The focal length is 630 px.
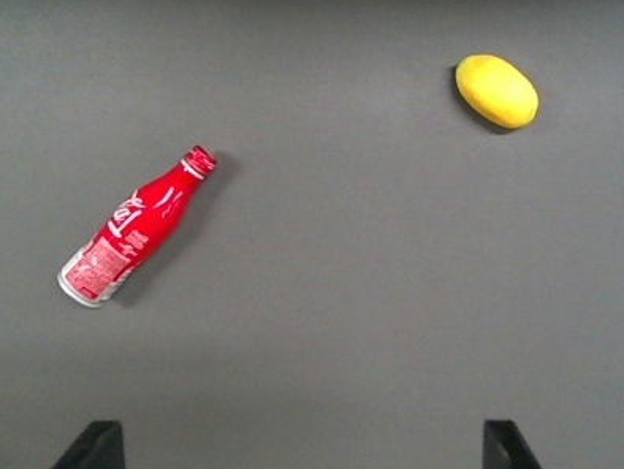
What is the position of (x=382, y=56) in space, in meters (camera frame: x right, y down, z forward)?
(0.065, -0.164, 0.571)

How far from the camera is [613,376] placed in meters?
0.61

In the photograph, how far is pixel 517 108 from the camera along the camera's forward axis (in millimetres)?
531

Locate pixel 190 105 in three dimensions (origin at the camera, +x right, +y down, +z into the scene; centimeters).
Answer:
(-11.1, -11.9, 58.1)

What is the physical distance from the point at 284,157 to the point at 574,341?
1.086 feet

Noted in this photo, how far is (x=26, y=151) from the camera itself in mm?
593

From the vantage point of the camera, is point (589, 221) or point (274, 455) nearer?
point (589, 221)

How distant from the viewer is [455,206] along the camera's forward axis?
0.59 m

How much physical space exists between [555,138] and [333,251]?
0.23 metres

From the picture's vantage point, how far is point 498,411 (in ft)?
2.06

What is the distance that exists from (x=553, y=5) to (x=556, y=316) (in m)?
0.29

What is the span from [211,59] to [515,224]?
322 millimetres

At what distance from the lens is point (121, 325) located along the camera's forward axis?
0.61 m

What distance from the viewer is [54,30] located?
577 mm

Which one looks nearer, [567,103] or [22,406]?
[567,103]

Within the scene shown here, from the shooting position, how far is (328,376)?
24.32 inches

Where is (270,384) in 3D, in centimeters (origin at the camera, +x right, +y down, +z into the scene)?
(-4.1, 14.6, 62.1)

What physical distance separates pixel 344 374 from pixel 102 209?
0.28 meters

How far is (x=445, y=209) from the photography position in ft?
1.93

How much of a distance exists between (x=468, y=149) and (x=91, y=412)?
0.45 meters
